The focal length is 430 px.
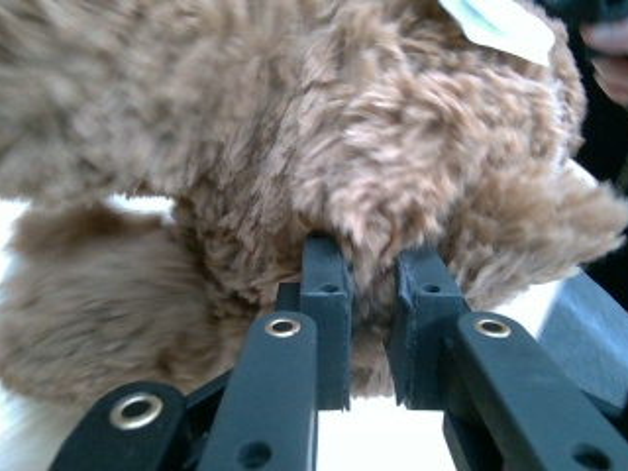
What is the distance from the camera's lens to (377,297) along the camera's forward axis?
104 millimetres

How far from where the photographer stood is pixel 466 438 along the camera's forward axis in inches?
2.82

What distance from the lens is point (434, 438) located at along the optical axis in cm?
21.6

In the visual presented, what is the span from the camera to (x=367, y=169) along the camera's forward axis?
0.105 m

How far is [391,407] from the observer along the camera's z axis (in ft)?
0.711

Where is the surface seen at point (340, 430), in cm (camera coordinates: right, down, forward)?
(1.2, 9.2, 20.0)

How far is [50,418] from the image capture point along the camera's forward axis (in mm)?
156

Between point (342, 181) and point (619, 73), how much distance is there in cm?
28.9

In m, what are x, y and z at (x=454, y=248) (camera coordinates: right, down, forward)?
(0.039, 0.004, 0.117)

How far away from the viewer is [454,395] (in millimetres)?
77

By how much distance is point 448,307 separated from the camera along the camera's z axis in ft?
0.267

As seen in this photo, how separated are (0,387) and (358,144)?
15.6 cm

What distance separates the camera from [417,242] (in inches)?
4.19

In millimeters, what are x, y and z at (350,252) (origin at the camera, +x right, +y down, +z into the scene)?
(9, 4, 101)
